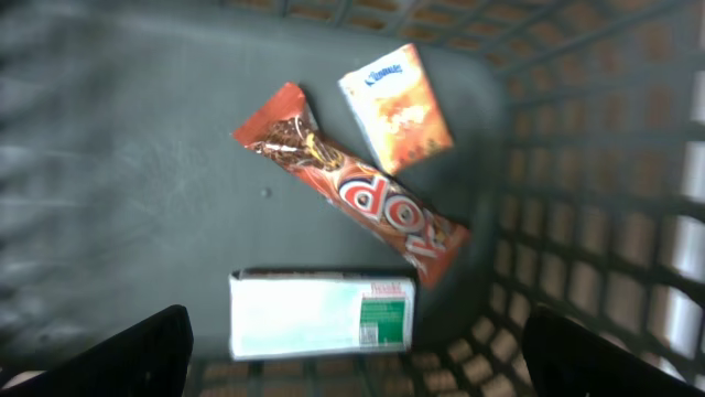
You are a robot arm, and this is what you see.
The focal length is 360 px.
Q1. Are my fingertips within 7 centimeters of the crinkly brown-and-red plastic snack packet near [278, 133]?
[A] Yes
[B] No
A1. B

